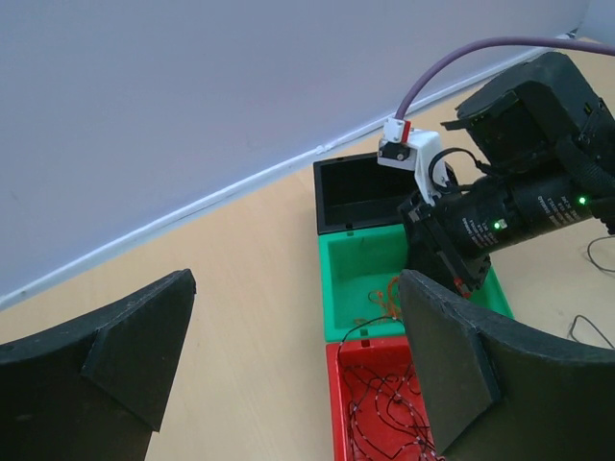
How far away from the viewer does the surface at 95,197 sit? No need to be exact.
About 0.51 m.

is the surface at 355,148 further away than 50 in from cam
no

